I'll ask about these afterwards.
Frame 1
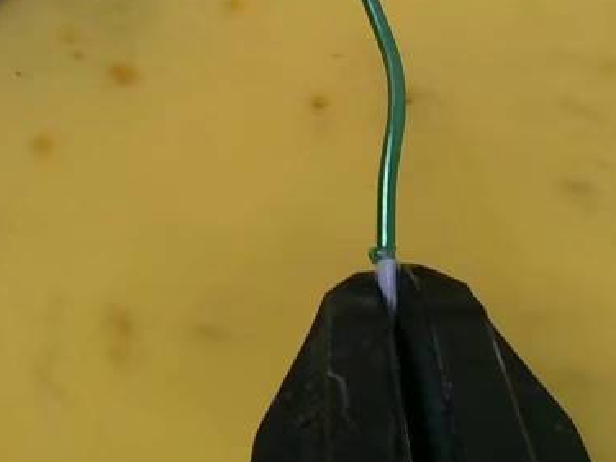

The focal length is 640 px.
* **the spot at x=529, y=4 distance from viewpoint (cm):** 14.7
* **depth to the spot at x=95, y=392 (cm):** 12.5
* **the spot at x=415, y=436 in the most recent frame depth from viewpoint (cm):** 7.1
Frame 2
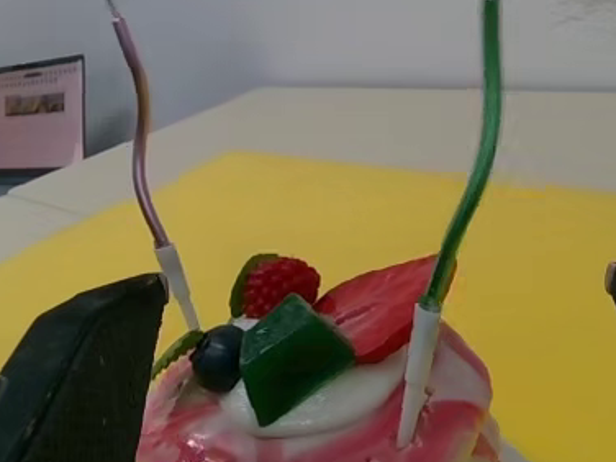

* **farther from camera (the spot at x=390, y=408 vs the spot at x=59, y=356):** spot at x=390, y=408
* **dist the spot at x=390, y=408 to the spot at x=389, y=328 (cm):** 1.7
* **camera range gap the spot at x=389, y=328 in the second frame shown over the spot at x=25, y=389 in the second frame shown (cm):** 7.0
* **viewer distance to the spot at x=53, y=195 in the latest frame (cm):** 62.1
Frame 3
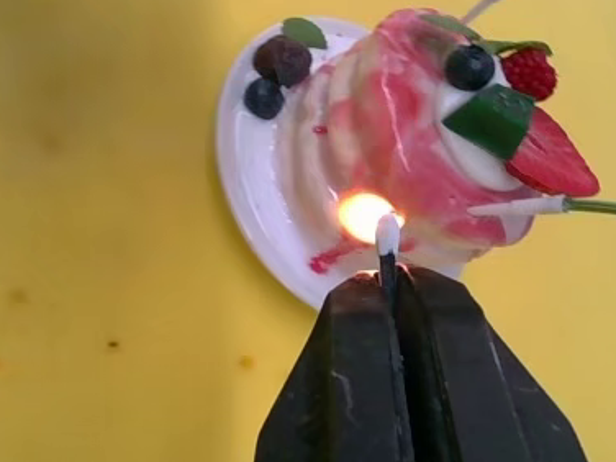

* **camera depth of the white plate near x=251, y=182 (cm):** 21.4
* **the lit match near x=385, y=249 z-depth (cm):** 10.2
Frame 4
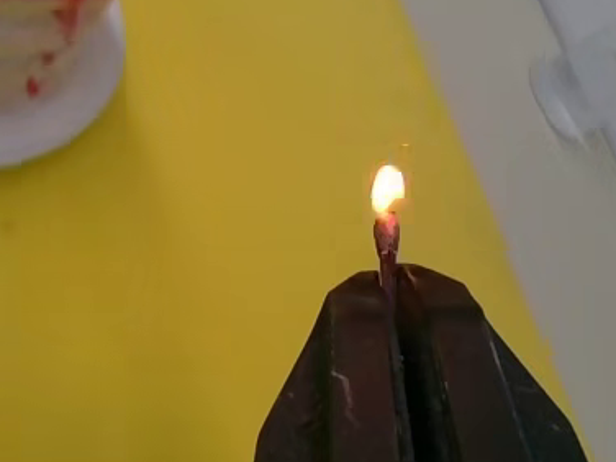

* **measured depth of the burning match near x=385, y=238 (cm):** 10.6
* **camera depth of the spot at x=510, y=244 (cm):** 40.0
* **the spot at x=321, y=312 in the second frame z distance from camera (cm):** 14.6
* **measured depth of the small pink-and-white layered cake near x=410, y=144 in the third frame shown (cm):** 18.4
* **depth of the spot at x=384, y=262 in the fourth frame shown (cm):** 9.5
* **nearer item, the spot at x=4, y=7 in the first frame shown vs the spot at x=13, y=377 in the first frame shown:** spot at x=13, y=377 in the first frame shown
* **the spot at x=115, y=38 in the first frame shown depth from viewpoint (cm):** 14.9
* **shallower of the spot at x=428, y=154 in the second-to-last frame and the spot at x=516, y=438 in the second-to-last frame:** spot at x=516, y=438 in the second-to-last frame
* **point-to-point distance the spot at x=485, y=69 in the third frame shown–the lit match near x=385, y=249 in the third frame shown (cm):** 10.5
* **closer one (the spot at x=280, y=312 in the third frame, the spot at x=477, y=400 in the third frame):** spot at x=477, y=400 in the third frame
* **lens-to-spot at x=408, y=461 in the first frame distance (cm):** 6.3
